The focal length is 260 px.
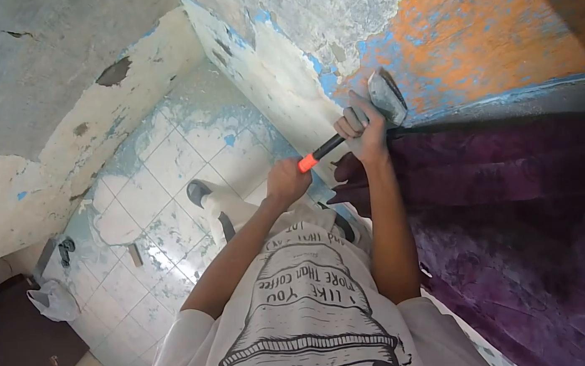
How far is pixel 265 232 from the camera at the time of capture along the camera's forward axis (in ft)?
1.548

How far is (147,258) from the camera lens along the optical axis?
1.397 metres

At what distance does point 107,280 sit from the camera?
1349mm

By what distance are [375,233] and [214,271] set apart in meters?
0.285

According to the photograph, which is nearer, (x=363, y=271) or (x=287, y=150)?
(x=363, y=271)

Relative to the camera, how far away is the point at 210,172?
1.489m

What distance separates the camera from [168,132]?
1402 millimetres

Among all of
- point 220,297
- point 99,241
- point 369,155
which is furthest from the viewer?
point 99,241

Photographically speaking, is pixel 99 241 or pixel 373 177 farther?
pixel 99 241

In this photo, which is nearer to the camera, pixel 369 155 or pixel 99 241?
pixel 369 155

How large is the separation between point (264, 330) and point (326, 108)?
0.572m

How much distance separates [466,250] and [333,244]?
35.8cm

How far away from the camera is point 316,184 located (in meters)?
1.526

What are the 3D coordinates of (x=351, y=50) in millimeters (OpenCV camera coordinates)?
(102, -225, 389)

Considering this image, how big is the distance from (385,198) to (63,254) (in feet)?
6.858

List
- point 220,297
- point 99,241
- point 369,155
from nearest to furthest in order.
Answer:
point 220,297 → point 369,155 → point 99,241

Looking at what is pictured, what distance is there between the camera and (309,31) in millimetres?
437

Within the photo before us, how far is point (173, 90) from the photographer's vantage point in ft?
4.583

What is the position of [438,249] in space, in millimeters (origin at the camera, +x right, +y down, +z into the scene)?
(390, 164, 589)

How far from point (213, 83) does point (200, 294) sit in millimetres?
1345

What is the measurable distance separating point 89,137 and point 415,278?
144.7 cm

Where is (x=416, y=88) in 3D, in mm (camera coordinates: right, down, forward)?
(182, -143, 332)

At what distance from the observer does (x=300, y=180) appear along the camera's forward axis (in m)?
0.524
